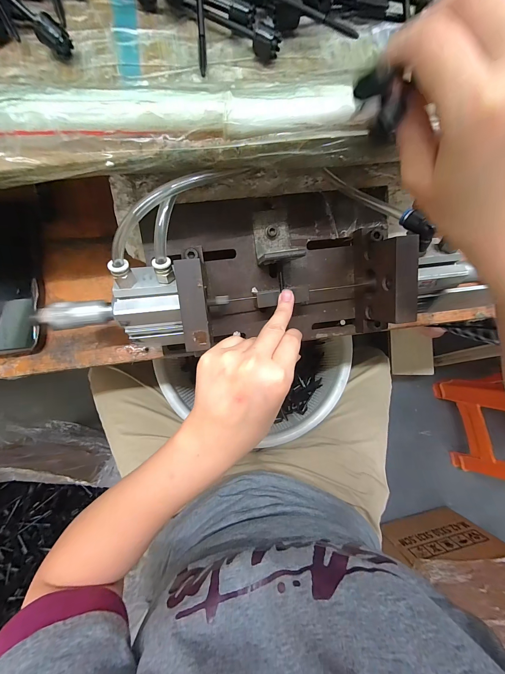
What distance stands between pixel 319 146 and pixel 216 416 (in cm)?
20.3

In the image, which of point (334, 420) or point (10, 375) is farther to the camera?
point (334, 420)

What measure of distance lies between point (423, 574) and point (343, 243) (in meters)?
0.94

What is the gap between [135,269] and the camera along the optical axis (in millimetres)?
214

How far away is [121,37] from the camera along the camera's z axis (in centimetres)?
18.8

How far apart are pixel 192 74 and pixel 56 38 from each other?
0.08 metres

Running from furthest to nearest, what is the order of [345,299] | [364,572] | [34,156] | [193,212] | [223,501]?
[223,501], [345,299], [193,212], [364,572], [34,156]

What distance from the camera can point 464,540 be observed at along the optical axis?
2.670 feet

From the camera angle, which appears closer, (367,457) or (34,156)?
(34,156)

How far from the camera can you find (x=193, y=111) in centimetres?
16.7

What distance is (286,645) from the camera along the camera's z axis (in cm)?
18.0

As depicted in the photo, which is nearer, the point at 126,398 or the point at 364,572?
the point at 364,572

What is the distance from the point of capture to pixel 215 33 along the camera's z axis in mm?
196

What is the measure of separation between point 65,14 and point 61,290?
0.715 ft

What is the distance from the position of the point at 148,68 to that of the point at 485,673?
41.4 centimetres

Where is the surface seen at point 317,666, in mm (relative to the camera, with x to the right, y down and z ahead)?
(42, 214, 167)

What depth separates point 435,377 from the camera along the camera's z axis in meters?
1.04

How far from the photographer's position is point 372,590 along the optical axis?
0.19 metres

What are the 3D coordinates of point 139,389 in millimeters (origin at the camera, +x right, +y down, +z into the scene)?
(-190, 89, 447)

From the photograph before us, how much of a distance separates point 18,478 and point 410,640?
2.155 feet

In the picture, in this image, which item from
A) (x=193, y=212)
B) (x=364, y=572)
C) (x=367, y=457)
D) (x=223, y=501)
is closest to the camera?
(x=364, y=572)

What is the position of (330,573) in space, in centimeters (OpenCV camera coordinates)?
(6.0, 18.3, 20.1)

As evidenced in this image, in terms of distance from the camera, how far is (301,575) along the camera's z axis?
0.20 m
